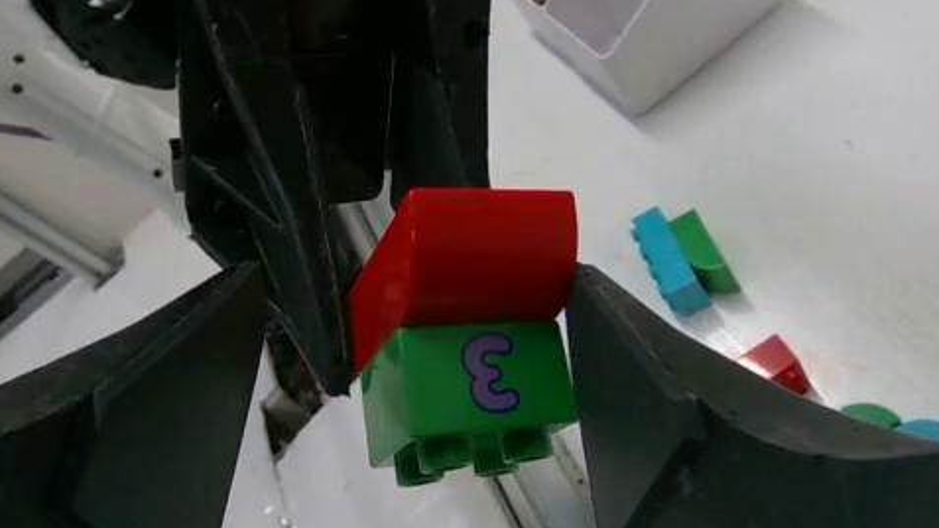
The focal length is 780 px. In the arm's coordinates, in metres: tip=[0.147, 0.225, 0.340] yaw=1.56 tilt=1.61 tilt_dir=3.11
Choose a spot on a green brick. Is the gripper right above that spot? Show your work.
Green brick: pixel (473, 393)
Where the gripper would land: (412, 279)
Gap right in the image ≈ 0.009 m
Gap up in the image ≈ -0.024 m
Image right, in the arm's axes = (cos(yaw), sin(yaw)) = (cos(1.56), sin(1.56)) = (0.011, 1.000)
Image up, in the arm's axes = (-sin(yaw), cos(yaw)) = (-1.000, 0.011)
Move = gap right × image right + gap up × image up = 0.009 × (0.011, 1.000) + (-0.024) × (-1.000, 0.011) = (0.024, 0.009) m
New position = tip + move = (0.147, 0.225) + (0.024, 0.009) = (0.171, 0.234) m
Length of the move = √(0.024² + 0.009²) = 0.026 m
Lined up (within 0.02 m)? 0.026 ≥ 0.02, so no
